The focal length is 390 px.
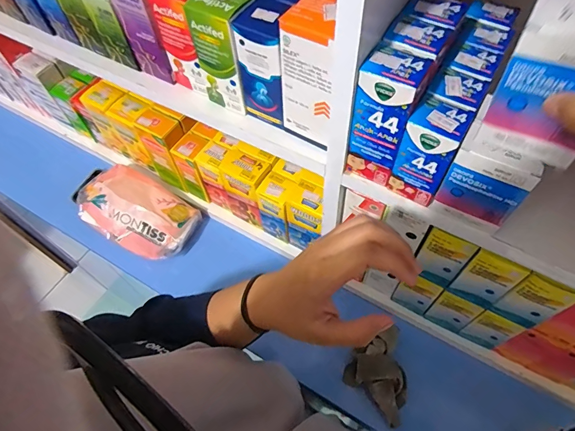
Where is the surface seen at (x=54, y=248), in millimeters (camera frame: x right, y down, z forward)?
(-975, 140, 1616)

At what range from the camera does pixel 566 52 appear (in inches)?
7.49

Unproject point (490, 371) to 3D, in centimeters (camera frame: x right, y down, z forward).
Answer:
(41.8, 32.1, 79.5)

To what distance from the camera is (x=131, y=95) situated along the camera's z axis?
24.27 inches

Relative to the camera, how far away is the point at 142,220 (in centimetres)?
61.0

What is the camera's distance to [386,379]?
487 millimetres

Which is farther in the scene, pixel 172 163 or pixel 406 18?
pixel 172 163

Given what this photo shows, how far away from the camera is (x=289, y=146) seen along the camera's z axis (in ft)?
1.315

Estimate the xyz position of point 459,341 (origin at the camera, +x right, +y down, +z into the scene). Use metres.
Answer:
(0.237, 0.173, 0.532)

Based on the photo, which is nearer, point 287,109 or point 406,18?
point 406,18

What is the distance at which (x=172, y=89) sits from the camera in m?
0.456

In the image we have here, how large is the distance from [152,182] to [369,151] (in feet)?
1.446

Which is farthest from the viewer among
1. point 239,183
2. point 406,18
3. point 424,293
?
point 239,183

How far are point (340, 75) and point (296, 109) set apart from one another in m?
0.089

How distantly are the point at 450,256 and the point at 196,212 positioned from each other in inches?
15.64

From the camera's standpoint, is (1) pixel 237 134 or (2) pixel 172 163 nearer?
(1) pixel 237 134

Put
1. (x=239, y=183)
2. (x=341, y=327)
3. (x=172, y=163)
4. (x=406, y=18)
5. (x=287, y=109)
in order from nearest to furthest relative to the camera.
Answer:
(x=341, y=327), (x=406, y=18), (x=287, y=109), (x=239, y=183), (x=172, y=163)

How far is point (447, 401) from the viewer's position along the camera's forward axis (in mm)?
840

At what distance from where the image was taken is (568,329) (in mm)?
395

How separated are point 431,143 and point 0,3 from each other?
1.973 ft

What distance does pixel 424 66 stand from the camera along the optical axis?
0.276 m

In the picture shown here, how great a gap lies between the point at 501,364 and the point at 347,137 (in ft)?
1.282

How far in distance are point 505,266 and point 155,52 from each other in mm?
419
